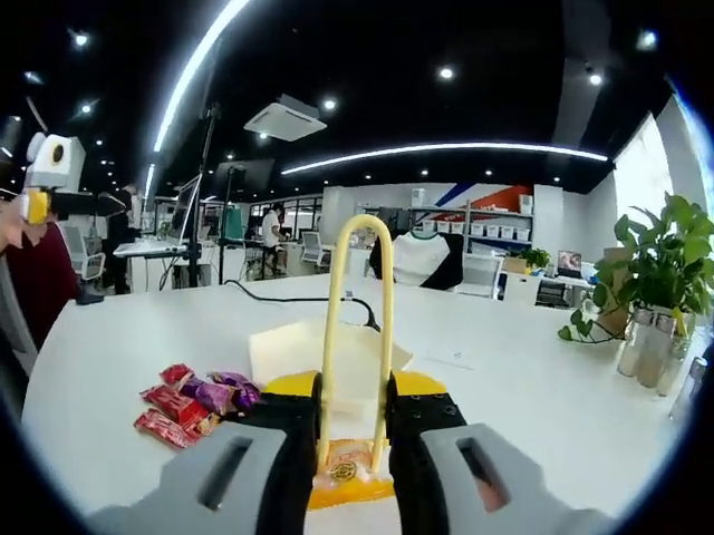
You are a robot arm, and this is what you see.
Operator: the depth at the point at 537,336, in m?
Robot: Approximately 0.403 m.
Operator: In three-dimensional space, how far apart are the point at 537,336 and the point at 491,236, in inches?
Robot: Estimated: 166.1 in.
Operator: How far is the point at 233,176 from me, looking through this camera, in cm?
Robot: Approximately 170.2 cm.
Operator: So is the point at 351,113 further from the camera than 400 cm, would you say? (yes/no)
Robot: No.
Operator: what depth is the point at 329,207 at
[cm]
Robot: 589.7 cm or so.
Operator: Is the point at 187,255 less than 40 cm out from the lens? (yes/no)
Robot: No.
